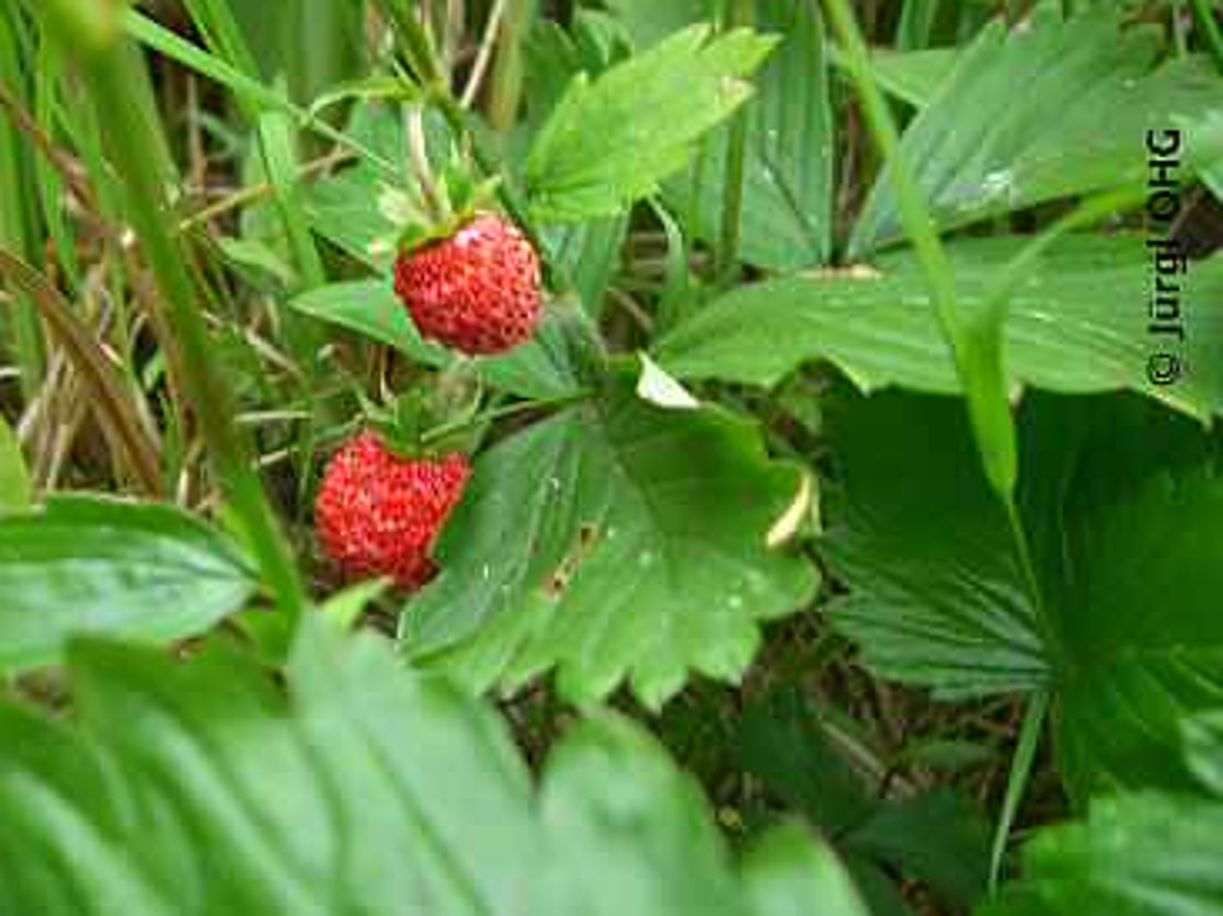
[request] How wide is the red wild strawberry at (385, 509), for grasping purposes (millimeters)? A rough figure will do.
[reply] 12
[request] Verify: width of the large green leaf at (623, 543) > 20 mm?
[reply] yes
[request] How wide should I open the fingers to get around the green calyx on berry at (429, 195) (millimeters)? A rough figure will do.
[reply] 10
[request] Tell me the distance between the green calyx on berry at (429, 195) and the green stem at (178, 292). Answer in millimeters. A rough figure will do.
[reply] 42
